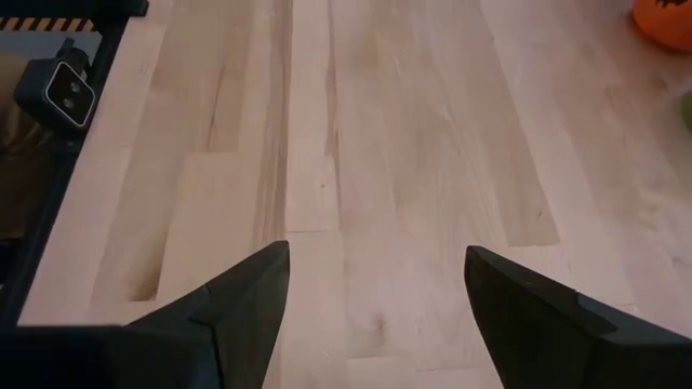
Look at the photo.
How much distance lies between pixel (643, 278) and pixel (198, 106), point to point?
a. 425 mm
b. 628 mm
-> a. 425 mm
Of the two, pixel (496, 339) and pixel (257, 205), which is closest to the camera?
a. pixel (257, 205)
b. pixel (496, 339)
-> b. pixel (496, 339)
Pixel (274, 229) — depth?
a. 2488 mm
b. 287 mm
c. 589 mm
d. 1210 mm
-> b. 287 mm
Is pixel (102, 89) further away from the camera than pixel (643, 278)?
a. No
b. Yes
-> b. Yes
